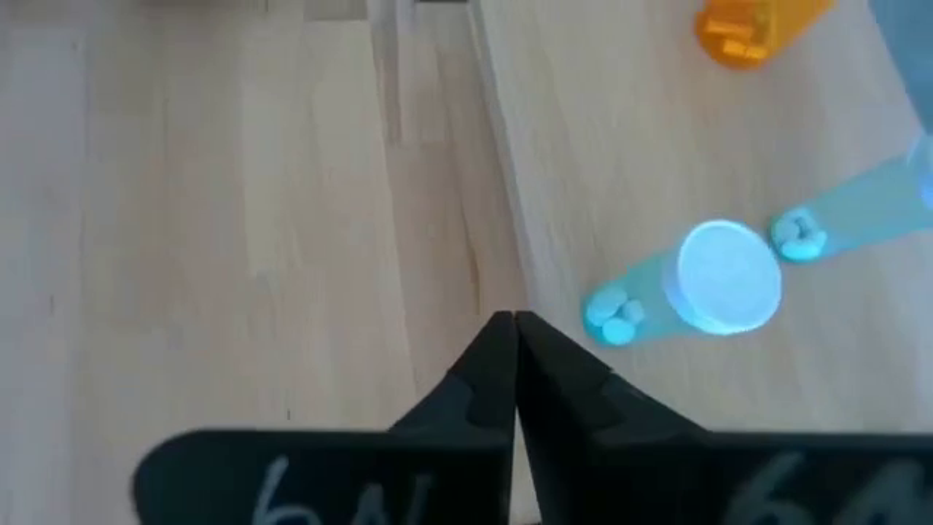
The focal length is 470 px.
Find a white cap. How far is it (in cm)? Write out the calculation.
Position in the image: (720, 269)
Opposite edges: (684, 240), (765, 322)
Size in the image = √((765 - 684)² + (322 - 240)²) = 115 px
Real size ≈ 2.6 cm
Depth = focal length × real size / size in the image = 470 × 2.6 / 115 = 10.6 cm
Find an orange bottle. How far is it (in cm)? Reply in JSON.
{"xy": [747, 28], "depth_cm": 19.9}
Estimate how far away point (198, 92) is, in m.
0.32
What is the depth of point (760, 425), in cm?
16.2
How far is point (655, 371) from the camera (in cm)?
16.2
